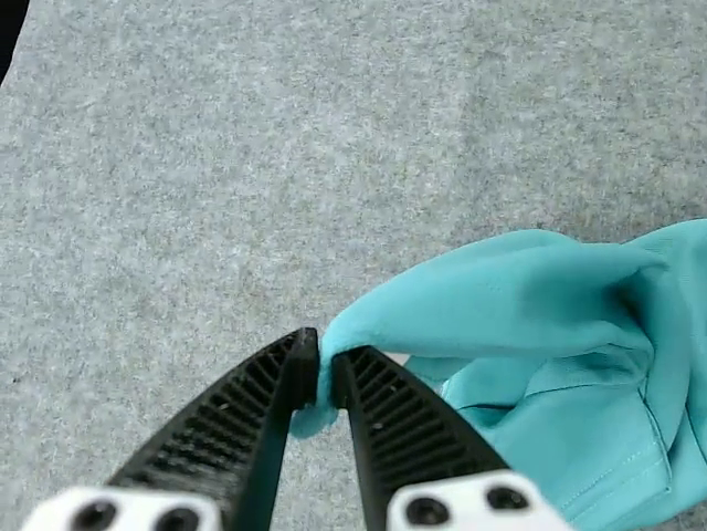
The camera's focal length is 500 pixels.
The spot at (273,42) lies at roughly 14 in from the camera.
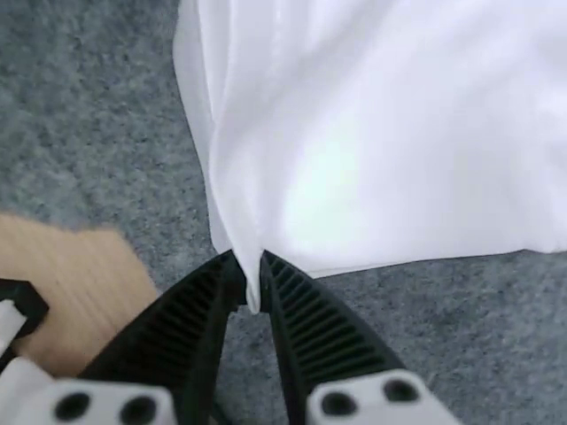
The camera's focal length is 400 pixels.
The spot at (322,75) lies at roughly 5 in from the camera.
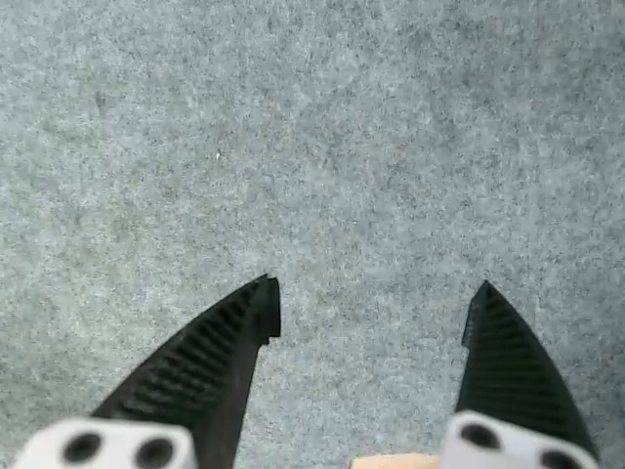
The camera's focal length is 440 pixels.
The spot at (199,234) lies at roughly 10 in from the camera.
